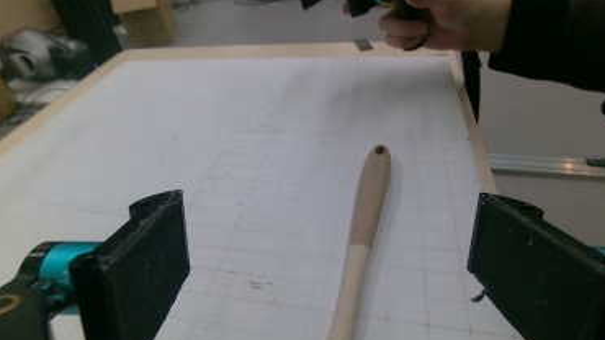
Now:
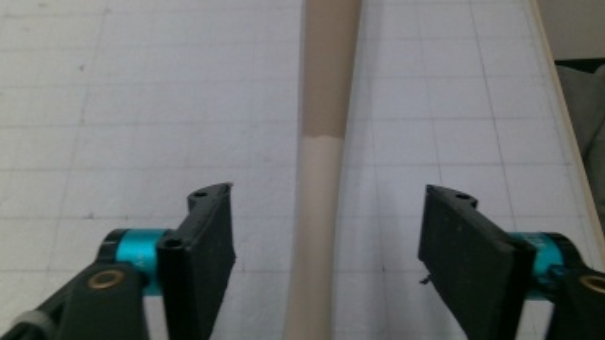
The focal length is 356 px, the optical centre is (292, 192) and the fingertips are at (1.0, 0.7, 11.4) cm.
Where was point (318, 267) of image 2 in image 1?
[349, 311]
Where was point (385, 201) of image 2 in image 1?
[391, 285]
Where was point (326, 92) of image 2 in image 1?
[363, 223]
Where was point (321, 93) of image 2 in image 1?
[361, 224]
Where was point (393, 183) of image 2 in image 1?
[397, 276]
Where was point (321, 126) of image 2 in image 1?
[359, 239]
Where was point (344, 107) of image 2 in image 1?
[372, 232]
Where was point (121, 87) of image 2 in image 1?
[258, 214]
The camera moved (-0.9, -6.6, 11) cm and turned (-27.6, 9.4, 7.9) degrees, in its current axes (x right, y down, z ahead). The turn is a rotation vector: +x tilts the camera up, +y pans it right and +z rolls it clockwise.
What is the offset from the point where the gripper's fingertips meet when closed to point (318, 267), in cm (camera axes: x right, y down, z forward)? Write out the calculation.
Match in image 1: (349, 311)
Lens distortion: small
Corrected for the turn = (349, 311) rotated by (27.6, -9.4, -7.9) degrees = (292, 130)
Disparity in y = 130 - 267 = -137 px
Pixels from centre = 130 - 192 = -62 px
Depth = (focal length * move down - pixels from centre * move ahead) / disparity = (356 * (-6.6) - (-62) * 11) / (-137) = (-2349.6 - (-682)) / (-137) = -1667.6 / (-137) = 12.2 cm
Right of the camera = (x - centre x) * depth / focal length = (318 - 292) * 12.2 / 356 = 0.9 cm
Down from the camera = (y - centre y) * depth / focal length = (267 - 192) * 12.2 / 356 = 2.6 cm
Offset = (right, down, depth) - fingertips = (0.9, 2.6, 12.2) - (1.0, 0.7, 11.4) = (-0.1, 1.9, 0.8) cm
Between the fingers? no
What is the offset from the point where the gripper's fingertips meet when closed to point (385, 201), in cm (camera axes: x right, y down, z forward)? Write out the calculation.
Match in image 1: (391, 285)
Lens distortion: small
Corrected for the turn = (391, 285) rotated by (27.6, -9.4, -7.9) degrees = (329, 100)
Disparity in y = 100 - 201 = -101 px
Pixels from centre = 100 - 192 = -92 px
Depth = (focal length * move down - pixels from centre * move ahead) / disparity = (356 * (-6.6) - (-92) * 11) / (-101) = (-2349.6 - (-1012)) / (-101) = -1337.6 / (-101) = 13.2 cm
Right of the camera = (x - centre x) * depth / focal length = (385 - 292) * 13.2 / 356 = 3.4 cm
Down from the camera = (y - centre y) * depth / focal length = (201 - 192) * 13.2 / 356 = 0.3 cm
Offset = (right, down, depth) - fingertips = (3.4, 0.3, 13.2) - (1.0, 0.7, 11.4) = (2.4, -0.4, 1.8) cm
Between the fingers? no
